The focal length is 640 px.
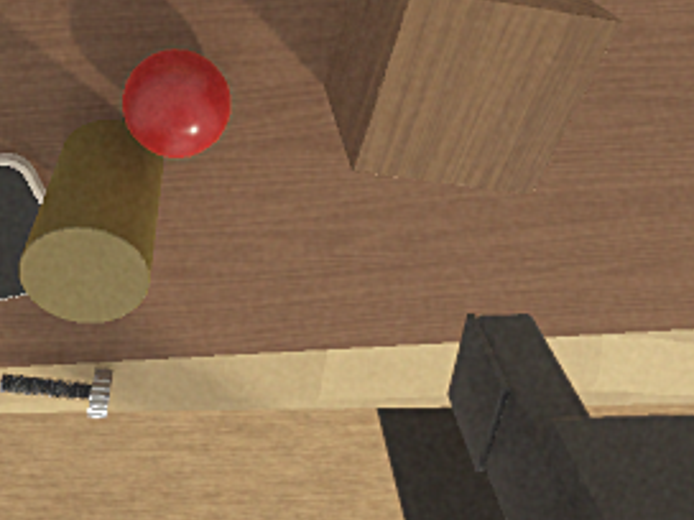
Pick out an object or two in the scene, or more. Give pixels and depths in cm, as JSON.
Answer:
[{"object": "ball", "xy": [177, 103], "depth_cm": 20.1}, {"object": "bolt", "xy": [65, 388], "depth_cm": 32.2}, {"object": "cylinder", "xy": [95, 228], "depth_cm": 19.2}]

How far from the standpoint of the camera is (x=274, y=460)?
64.33 inches

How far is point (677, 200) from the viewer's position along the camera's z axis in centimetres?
32.0

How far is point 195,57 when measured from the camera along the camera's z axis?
0.685 feet

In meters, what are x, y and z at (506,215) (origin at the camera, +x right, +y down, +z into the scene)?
(0.069, -0.024, 0.310)

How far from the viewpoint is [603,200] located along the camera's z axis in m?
0.313

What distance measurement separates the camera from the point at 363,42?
0.204 m

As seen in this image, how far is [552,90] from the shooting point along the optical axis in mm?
197

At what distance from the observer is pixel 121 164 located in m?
0.221

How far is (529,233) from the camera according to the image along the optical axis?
0.320m
